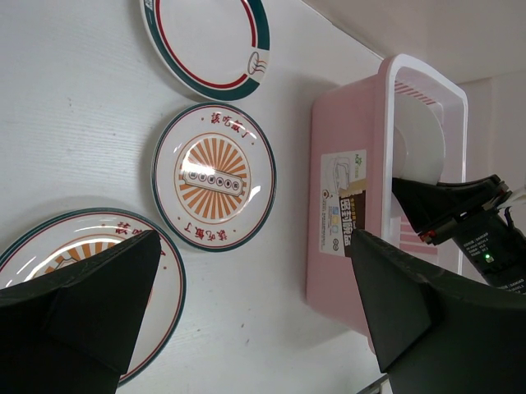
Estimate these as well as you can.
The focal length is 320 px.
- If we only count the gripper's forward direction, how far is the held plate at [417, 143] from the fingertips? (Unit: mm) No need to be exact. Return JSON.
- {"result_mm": 238}
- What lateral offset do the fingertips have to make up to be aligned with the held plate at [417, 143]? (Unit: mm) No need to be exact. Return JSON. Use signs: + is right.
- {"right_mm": 205}
